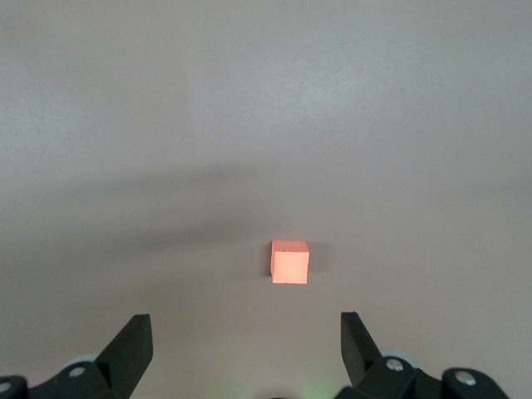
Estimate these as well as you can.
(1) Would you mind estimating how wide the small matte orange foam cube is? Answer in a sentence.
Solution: To fit around the small matte orange foam cube, the fingers should spread 6.4 cm.
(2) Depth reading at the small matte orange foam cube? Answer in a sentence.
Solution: The small matte orange foam cube sits 55.4 cm from the camera.
